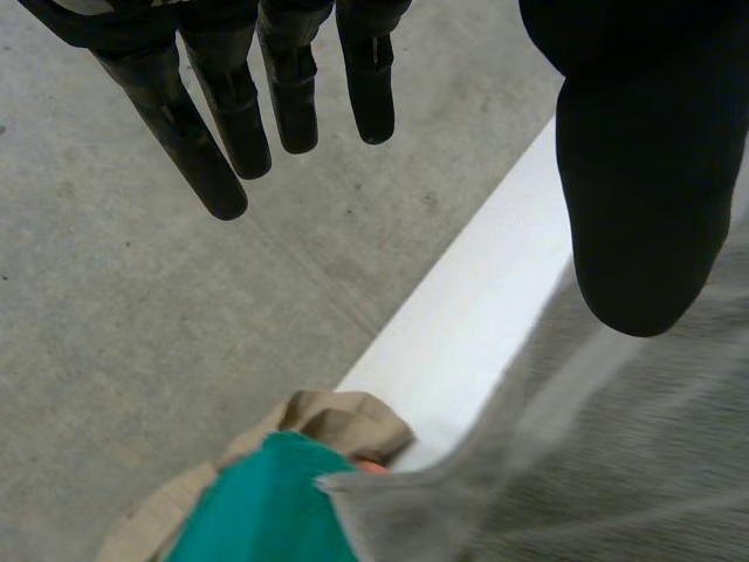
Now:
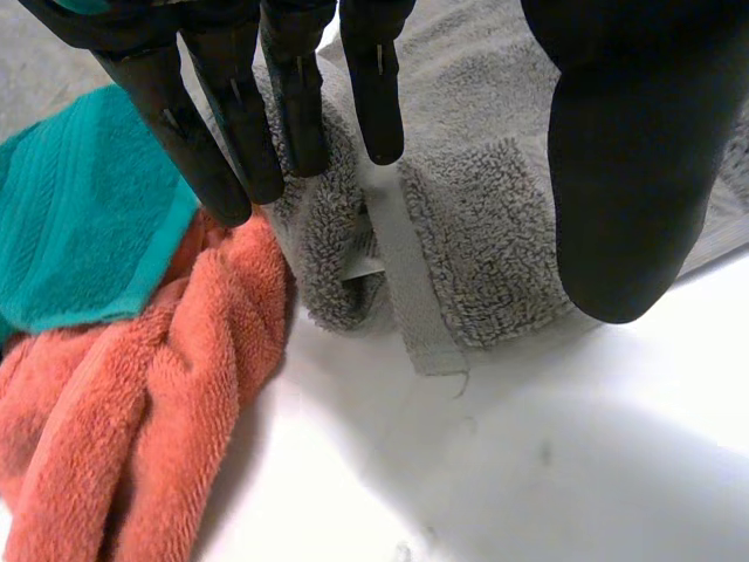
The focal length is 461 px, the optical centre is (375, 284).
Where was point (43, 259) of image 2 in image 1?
out of view
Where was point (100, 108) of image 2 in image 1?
[276, 475]
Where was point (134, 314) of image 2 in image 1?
out of view
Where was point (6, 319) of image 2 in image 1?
out of view
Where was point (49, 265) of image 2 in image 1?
out of view
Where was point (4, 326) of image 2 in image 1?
out of view
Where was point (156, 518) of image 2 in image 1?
out of view
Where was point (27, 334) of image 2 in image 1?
out of view
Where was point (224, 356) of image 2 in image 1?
out of view
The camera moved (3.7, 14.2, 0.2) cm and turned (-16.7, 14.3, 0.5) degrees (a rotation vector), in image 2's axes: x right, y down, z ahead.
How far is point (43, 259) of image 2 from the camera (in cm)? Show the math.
In image 1: out of view, so can't triangulate
Depth ≈ 22.7 cm
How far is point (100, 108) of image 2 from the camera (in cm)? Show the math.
In image 1: (276, 475)
Lens distortion: small
Corrected for the turn = (276, 475) rotated by (16.7, -14.3, -0.5) degrees = (160, 341)
Parallax in y = 341 - 108 = 233 px
Pixels from centre = 341 - 284 = 57 px
Depth = (focal length * move down - pixels from centre * move ahead) / parallax = (461 * 14.2 - 57 * 0.2) / 233 = (6546.2 - 11.4) / 233 = 6534.8 / 233 = 28.0 cm
